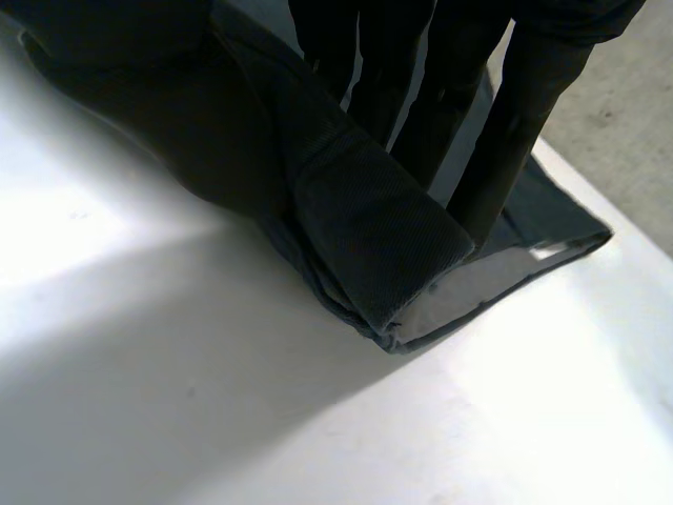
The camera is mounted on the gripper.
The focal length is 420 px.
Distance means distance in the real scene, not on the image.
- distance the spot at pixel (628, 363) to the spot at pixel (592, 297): 5.7 cm
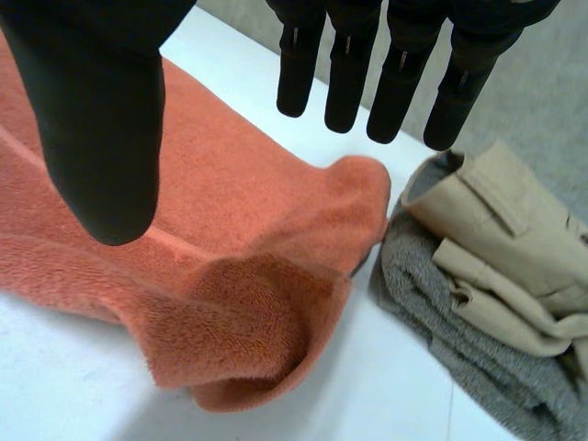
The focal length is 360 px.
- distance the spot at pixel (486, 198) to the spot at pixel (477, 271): 5.0 cm
